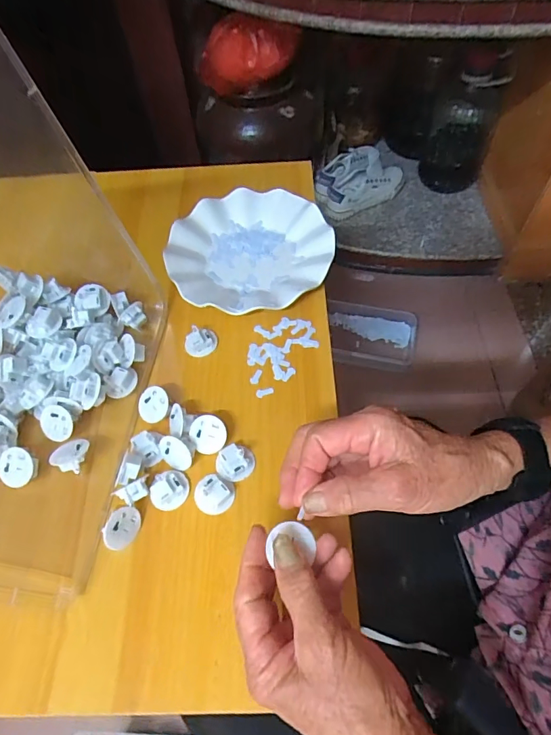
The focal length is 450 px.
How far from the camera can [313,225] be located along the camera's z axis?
1.709 feet

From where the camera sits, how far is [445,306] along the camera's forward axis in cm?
111.9

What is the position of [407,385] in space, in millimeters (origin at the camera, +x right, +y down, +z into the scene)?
(294, 40, 999)

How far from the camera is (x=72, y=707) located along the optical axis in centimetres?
30.2

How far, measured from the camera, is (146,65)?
101.9 cm

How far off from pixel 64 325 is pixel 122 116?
961mm

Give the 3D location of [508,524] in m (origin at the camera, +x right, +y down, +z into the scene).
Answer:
(0.203, 0.137, 0.392)

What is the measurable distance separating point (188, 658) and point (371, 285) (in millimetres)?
1006

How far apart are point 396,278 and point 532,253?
0.311m

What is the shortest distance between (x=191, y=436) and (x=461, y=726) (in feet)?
0.876

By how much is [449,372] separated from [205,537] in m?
0.785

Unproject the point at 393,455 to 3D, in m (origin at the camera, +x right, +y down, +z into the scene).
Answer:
(0.074, 0.056, 0.283)

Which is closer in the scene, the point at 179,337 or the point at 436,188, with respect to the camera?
the point at 179,337

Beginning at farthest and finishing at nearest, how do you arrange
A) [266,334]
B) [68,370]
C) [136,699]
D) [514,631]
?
[266,334] > [68,370] > [514,631] > [136,699]

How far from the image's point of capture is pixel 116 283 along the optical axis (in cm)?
47.4

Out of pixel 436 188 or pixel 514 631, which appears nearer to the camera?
pixel 514 631

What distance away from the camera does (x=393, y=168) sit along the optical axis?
1262mm

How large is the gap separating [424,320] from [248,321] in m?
0.752

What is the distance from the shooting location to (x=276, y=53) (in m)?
1.021

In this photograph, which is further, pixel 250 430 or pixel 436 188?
pixel 436 188

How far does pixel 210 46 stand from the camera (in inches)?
38.06

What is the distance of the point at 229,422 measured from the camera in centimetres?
41.4

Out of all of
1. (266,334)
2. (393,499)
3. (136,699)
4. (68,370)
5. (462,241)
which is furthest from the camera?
(462,241)
